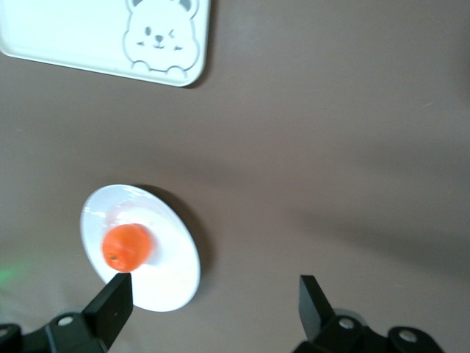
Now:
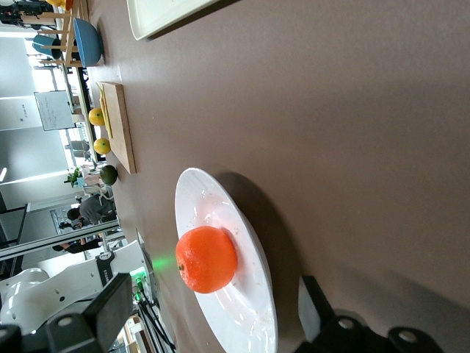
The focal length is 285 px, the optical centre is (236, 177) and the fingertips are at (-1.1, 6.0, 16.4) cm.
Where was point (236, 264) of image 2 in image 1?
[151, 245]
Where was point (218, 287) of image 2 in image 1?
[141, 264]
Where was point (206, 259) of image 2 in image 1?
[134, 246]
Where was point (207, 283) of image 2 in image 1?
[135, 263]
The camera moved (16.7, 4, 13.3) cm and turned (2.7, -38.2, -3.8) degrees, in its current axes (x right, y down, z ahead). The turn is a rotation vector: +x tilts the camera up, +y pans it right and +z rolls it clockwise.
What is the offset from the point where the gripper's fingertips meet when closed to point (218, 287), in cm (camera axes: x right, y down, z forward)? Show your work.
Match in image 1: (141, 264)
Lens distortion: small
Without the rotation = (141, 264) rotated by (-2.7, 38.2, 3.8) degrees = (332, 279)
Parallax in x = 332 - 218 = 114 px
Pixels from centre = 332 - 236 = 96 px
Depth = (focal length × move right - pixels from centre × move ahead) / parallax = (285 × 16.7 - 96 × 13.3) / 114 = (4759.5 - 1276.8) / 114 = 3482.7 / 114 = 30.5 cm
Right of the camera = (x - centre x) × depth / focal length = (218 - 236) × 30.5 / 285 = -1.9 cm
Down from the camera = (y - centre y) × depth / focal length = (287 - 177) × 30.5 / 285 = 11.8 cm
Offset = (right, down, depth) - fingertips = (-1.9, 11.8, 30.5) - (-1.1, 6.0, 16.4) = (-0.8, 5.8, 14.1) cm
Between the fingers? no
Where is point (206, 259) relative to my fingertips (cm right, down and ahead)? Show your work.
Match in image 1: (134, 246)
Lens distortion: small
Without the rotation = (134, 246) rotated by (-2.7, 38.2, 3.8) degrees = (326, 259)
Parallax in x = 326 - 206 = 120 px
Pixels from centre = 326 - 236 = 90 px
Depth = (focal length × move right - pixels from centre × move ahead) / parallax = (285 × 16.7 - 90 × 13.3) / 120 = (4759.5 - 1197) / 120 = 3562.5 / 120 = 29.7 cm
Right of the camera = (x - centre x) × depth / focal length = (206 - 236) × 29.7 / 285 = -3.1 cm
Down from the camera = (y - centre y) × depth / focal length = (259 - 177) × 29.7 / 285 = 8.5 cm
Offset = (right, down, depth) - fingertips = (-3.1, 8.5, 29.7) - (-1.1, 6.0, 16.4) = (-2.0, 2.5, 13.3) cm
Between the fingers? no
